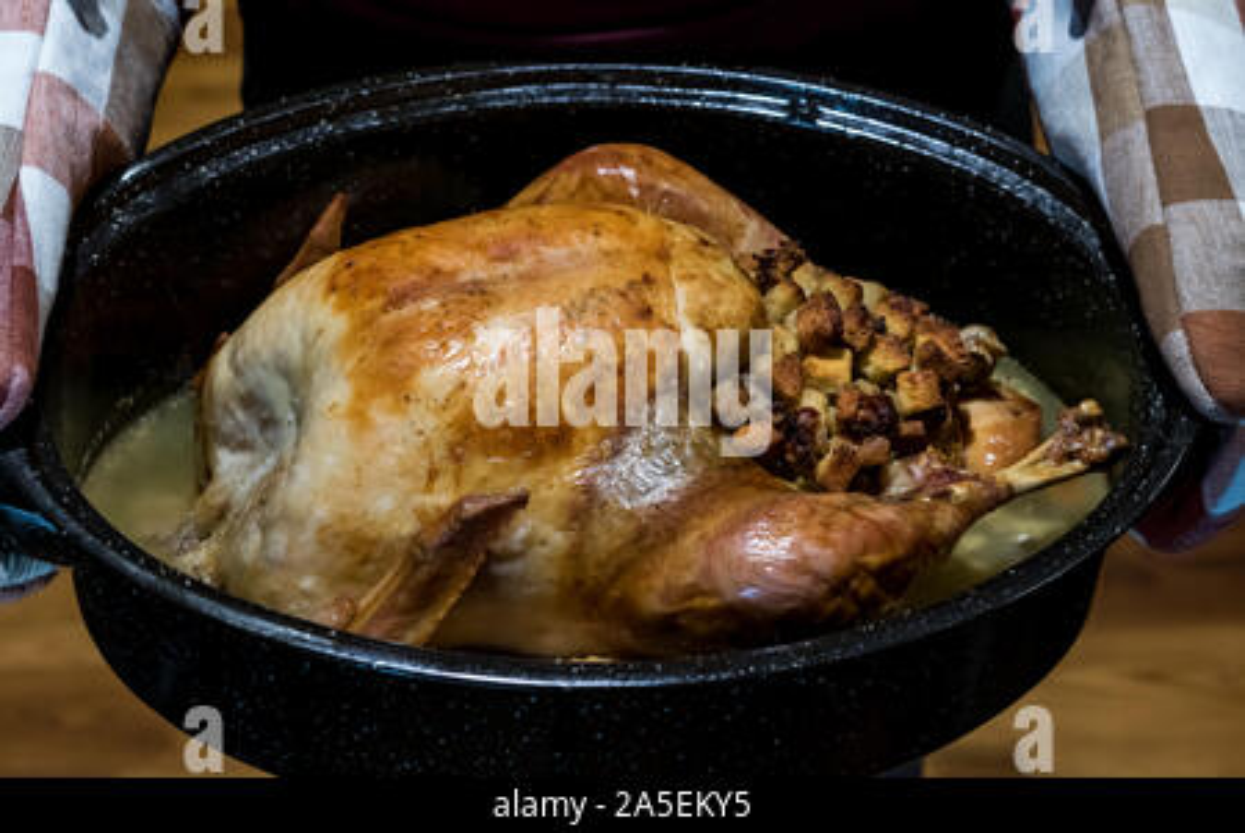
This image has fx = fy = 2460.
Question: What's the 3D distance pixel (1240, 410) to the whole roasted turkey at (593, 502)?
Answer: 262 mm

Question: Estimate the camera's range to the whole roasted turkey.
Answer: 957 mm

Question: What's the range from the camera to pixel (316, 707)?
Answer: 892 mm

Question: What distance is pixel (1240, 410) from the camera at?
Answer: 982 mm

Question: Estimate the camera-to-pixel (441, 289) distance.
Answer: 977 mm

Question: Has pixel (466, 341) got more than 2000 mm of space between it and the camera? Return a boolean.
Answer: false

